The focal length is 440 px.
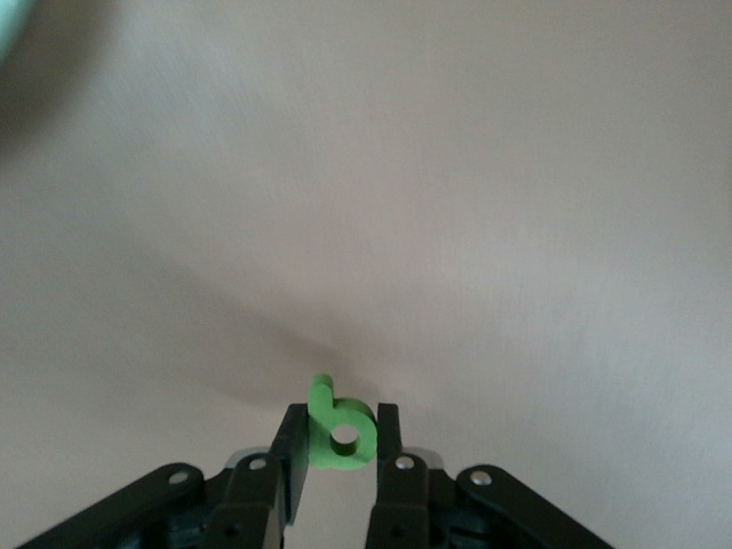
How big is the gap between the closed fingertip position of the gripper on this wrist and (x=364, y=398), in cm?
2.5

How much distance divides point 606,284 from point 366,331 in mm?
101

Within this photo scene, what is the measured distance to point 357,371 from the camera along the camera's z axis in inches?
7.17

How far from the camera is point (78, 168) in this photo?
166 millimetres

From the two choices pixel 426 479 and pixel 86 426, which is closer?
pixel 426 479

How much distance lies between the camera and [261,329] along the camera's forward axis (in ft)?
0.584

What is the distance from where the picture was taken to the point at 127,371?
17.8 centimetres

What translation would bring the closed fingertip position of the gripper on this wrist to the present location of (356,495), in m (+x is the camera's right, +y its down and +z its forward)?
(0.005, 0.031, 0.026)

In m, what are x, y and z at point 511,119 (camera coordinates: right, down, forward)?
(0.055, -0.062, 0.171)

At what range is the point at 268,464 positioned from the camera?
11.6cm

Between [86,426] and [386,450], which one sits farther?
[86,426]

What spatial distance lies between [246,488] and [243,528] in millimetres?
18

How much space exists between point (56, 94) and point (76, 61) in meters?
0.014

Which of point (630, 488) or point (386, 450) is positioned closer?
point (386, 450)

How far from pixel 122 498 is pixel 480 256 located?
140 millimetres

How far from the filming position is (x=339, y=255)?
0.175 metres

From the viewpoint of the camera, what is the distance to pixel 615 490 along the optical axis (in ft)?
0.642

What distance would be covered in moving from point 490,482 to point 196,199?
5.49 inches

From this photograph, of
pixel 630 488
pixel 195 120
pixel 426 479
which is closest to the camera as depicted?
pixel 426 479

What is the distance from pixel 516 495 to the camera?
0.104m

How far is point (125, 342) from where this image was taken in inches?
6.93

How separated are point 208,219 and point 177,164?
0.023 m

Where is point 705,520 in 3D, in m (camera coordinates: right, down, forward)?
(0.152, 0.110, 0.200)

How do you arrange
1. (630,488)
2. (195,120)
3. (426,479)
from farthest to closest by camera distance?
(630,488)
(195,120)
(426,479)

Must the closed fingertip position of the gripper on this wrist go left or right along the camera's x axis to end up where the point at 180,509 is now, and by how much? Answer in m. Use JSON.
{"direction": "left", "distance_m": 0.034}

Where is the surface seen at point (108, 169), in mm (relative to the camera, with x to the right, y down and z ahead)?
(-99, -41, 166)

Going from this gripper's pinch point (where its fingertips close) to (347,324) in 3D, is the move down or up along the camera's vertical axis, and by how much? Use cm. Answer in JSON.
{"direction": "up", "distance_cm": 4.4}
